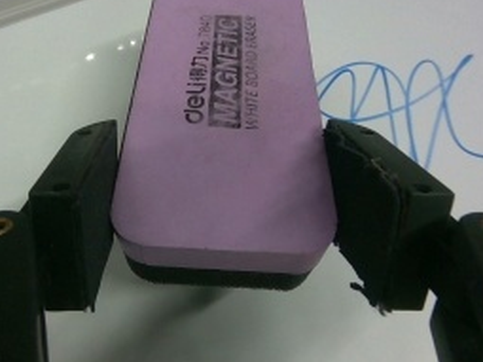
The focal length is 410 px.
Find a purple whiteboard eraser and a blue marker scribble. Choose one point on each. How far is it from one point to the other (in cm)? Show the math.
Purple whiteboard eraser: pixel (224, 207), depth ≈ 8.6 cm
Blue marker scribble: pixel (372, 80), depth ≈ 19.3 cm
Gap across the image ≈ 9.1 cm
Depth gap = 19.3 - 8.6 = 10.7 cm
Total distance = sqrt(gap across the image^2 + depth gap^2) = sqrt(9.1^2 + 10.7^2) = 14.0 cm
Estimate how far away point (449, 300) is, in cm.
6.6
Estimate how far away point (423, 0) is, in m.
0.230
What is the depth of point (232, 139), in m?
0.095
